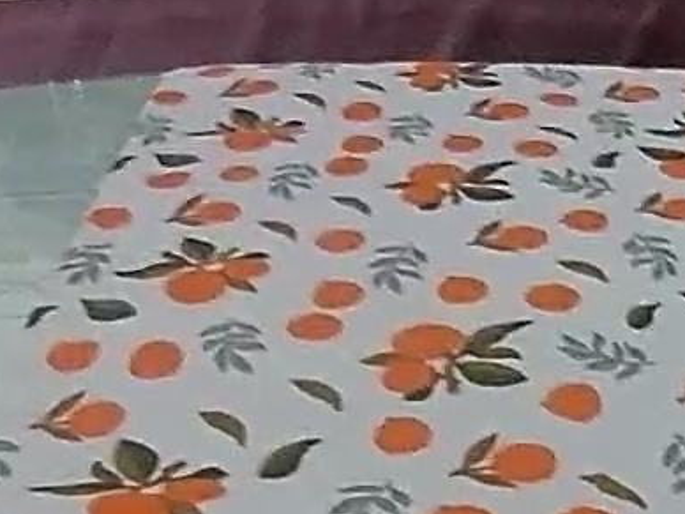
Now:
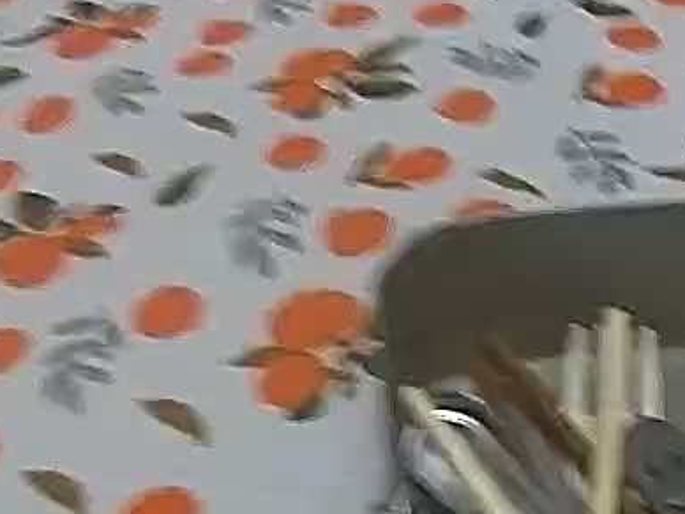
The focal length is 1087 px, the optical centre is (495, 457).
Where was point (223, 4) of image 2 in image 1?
[336, 262]
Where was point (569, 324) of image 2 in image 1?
out of view
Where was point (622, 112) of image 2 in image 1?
out of view
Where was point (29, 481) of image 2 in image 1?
out of view
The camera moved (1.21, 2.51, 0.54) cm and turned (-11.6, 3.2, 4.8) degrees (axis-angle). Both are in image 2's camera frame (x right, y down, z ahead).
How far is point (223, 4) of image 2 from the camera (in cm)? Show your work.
In image 1: (336, 262)
Lens distortion: too large to triangulate
Estimated depth ≈ 42.1 cm
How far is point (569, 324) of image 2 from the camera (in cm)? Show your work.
In image 1: out of view, so can't triangulate
Estimated depth ≈ 27.8 cm
